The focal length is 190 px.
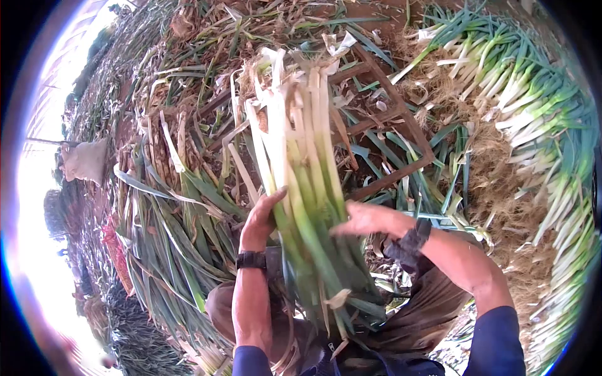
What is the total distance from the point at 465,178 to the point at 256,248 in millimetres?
878

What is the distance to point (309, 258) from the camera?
1.300 ft

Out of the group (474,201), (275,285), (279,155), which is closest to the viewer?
(279,155)

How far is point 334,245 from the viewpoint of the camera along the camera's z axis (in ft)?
1.36

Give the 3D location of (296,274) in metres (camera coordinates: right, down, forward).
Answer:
(-0.041, 0.192, 0.417)

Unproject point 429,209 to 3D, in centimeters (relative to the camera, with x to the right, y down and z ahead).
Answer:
(47.6, 7.4, 69.4)

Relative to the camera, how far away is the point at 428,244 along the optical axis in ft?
0.89

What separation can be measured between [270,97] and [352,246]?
1.359ft

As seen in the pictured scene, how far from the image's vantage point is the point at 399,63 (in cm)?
76.7

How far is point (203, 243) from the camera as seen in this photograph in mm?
495

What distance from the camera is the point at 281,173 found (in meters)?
0.43

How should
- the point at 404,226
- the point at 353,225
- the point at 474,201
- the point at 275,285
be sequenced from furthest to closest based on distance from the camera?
the point at 474,201
the point at 275,285
the point at 353,225
the point at 404,226

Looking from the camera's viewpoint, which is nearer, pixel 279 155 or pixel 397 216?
pixel 397 216

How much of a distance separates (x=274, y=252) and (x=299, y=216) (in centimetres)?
9.7

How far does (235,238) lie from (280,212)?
0.571 feet

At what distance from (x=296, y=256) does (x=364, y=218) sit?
17.7 centimetres

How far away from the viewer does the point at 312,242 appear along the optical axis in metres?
0.39

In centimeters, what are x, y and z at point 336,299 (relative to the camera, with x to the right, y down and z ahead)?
(4.3, 20.8, 32.7)

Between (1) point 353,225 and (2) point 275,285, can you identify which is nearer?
(1) point 353,225

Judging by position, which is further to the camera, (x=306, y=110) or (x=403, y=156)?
(x=403, y=156)

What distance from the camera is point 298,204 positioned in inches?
16.95

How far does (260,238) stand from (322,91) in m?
0.42

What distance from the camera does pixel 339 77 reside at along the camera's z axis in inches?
20.36
